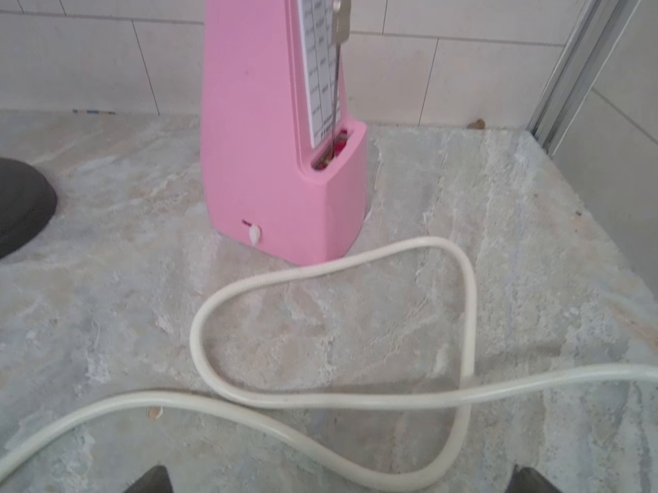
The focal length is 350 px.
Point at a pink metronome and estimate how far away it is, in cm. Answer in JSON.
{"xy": [283, 118], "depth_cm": 19.2}
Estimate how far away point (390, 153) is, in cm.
36.0
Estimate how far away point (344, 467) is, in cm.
16.9
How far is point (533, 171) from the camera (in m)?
0.36
